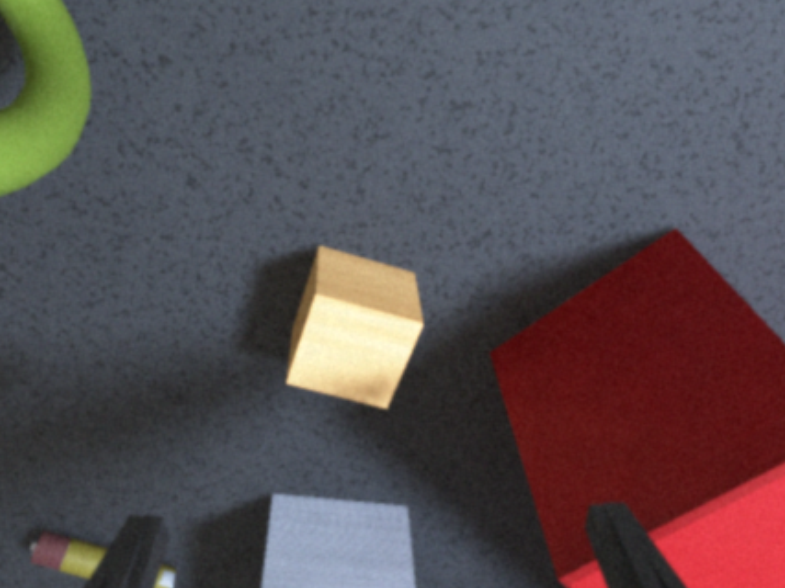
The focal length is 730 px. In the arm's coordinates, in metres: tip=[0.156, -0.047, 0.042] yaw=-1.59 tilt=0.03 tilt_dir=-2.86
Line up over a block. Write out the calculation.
Block: pixel (353, 327)
Spot straight below the gripper: (367, 347)
Error right in the picture ≈ -0.003 m
Error up in the picture ≈ 0.005 m
Picture right, in the arm's axes = (cos(yaw), sin(yaw)) = (cos(-1.59), sin(-1.59)) = (-0.019, -1.000)
Picture up, in the arm's axes = (-sin(yaw), cos(yaw)) = (1.000, -0.019)
Move = error right * picture right + error up * picture up = -0.003 * (-0.019, -1.000) + 0.005 * (1.000, -0.019) = (0.005, 0.003) m
New position = tip + move = (0.156, -0.047) + (0.005, 0.003) = (0.161, -0.044) m
Distance to move = sqrt(0.005^2 + 0.003^2) = 0.006 m
Already lined up (within 0.02 m)? 0.006 < 0.02, so yes
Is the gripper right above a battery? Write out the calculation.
Battery: pixel (85, 559)
Spot straight below the gripper: (367, 347)
Error right in the picture ≈ -0.090 m
Error up in the picture ≈ -0.087 m
Picture right, in the arm's axes = (cos(yaw), sin(yaw)) = (cos(-1.59), sin(-1.59)) = (-0.019, -1.000)
Picture up, in the arm's axes = (-sin(yaw), cos(yaw)) = (1.000, -0.019)
Move = error right * picture right + error up * picture up = -0.090 * (-0.019, -1.000) + (-0.087) * (1.000, -0.019) = (-0.085, 0.092) m
New position = tip + move = (0.156, -0.047) + (-0.085, 0.092) = (0.071, 0.045) m
Distance to move = sqrt((-0.085)^2 + 0.092^2) = 0.125 m
Lined up (within 0.02 m)? 0.125 >= 0.02, so no
